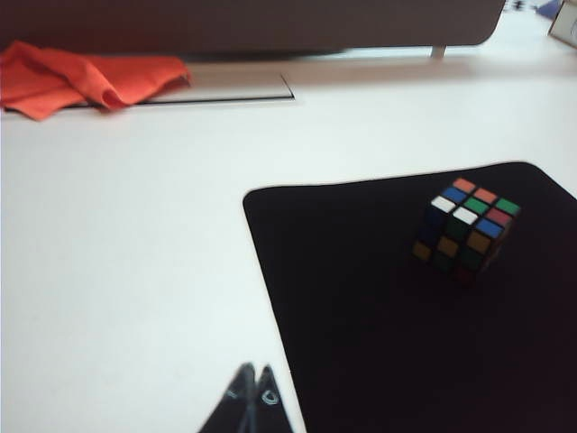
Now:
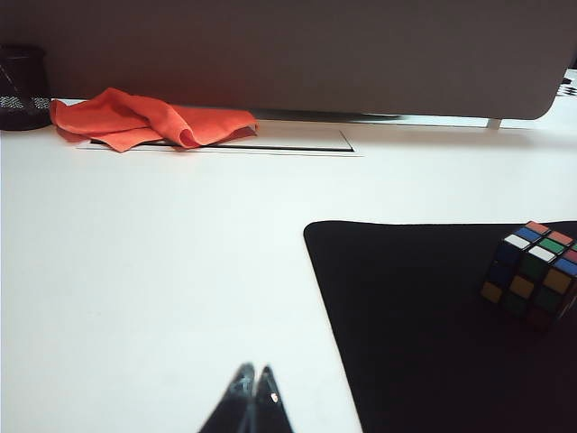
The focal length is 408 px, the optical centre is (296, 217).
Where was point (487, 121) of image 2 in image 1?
[431, 49]
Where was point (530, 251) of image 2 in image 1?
[454, 214]
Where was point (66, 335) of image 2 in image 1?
[2, 345]
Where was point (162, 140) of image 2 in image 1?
[84, 101]
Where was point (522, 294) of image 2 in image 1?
[448, 253]
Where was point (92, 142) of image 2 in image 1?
[6, 110]
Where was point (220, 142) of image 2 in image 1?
[149, 98]
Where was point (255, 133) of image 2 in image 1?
[188, 83]
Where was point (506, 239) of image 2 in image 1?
[433, 203]
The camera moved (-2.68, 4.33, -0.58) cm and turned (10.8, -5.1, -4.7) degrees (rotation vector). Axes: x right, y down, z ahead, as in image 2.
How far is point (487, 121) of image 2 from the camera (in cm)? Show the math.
Same point in image 1: (431, 49)
Lens distortion: small
Without the rotation = (431, 49) rotated by (-10.8, 5.1, 4.7) degrees = (474, 142)
Parallax in y = 142 - 121 = 21 px
Pixels from centre = 142 - 217 = -75 px
Depth = (focal length * move down - pixels from centre * move ahead) / parallax = (408 * 4.33 - (-75) * (-0.58)) / 21 = (1766.64 - 43.5) / 21 = 1723.14 / 21 = 82.1 cm
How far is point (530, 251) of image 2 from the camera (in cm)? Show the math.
Same point in image 1: (454, 214)
Lens distortion: small
Without the rotation = (454, 214) rotated by (-10.8, 5.1, 4.7) degrees = (498, 309)
Parallax in y = 309 - 251 = 58 px
Pixels from centre = 309 - 217 = 92 px
Depth = (focal length * move down - pixels from centre * move ahead) / parallax = (408 * 4.33 - 92 * (-0.58)) / 58 = (1766.64 - (-53.36)) / 58 = 1820 / 58 = 31.4 cm
